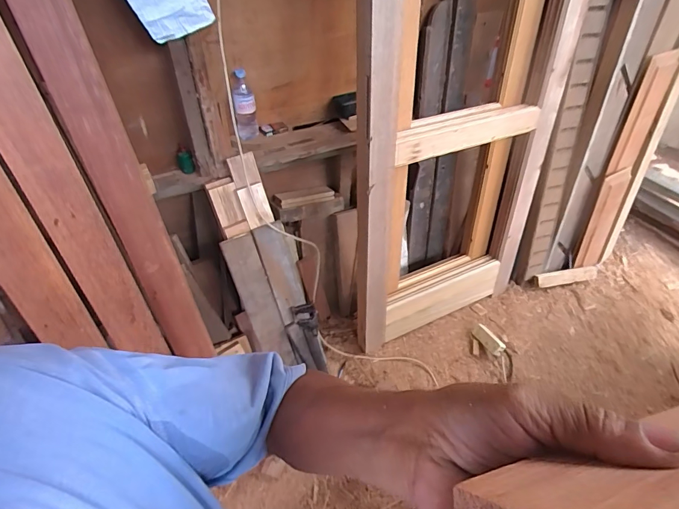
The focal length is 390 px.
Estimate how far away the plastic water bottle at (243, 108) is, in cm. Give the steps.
Edges: (237, 68), (250, 139)
Physical size ≈ 25.3 cm
Size in the image = √((250 - 237)² + (139 - 68)²) = 72 px
Distance from the camera = focal length · physical size / size in the image = 390 · 25.3 / 72 = 137.0 cm
